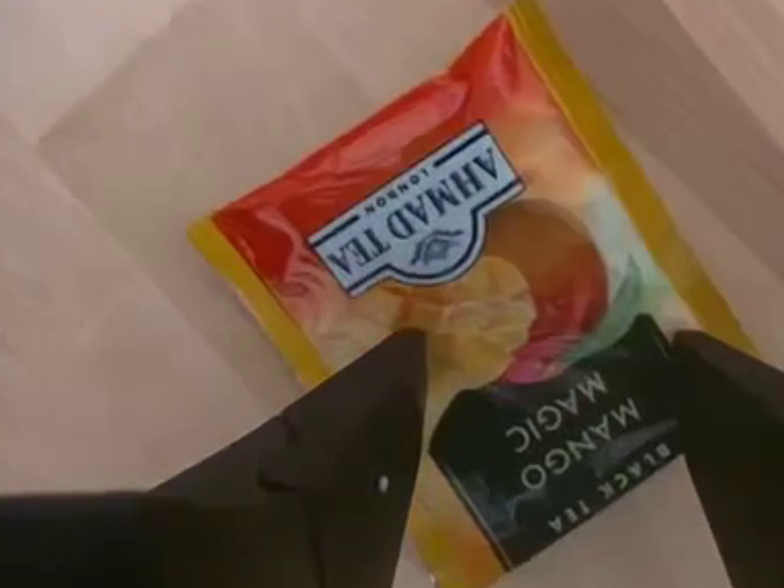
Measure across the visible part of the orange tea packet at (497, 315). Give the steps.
Physical size ≈ 7.3 cm
Edge pixels: (365, 123), (621, 494)
Size in pixels = √((621 - 365)² + (494 - 123)²) = 451 px
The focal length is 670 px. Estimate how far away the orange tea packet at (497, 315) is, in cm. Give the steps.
Distance = focal length · physical size / size in pixels = 670 · 7.3 / 451 = 10.8 cm
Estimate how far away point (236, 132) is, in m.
0.10
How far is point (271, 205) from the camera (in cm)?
10.5
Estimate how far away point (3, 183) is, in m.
0.10
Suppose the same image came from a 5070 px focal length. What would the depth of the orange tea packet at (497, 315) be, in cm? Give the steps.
Distance = focal length · physical size / size in pixels = 5070 · 7.3 / 451 = 82.1 cm
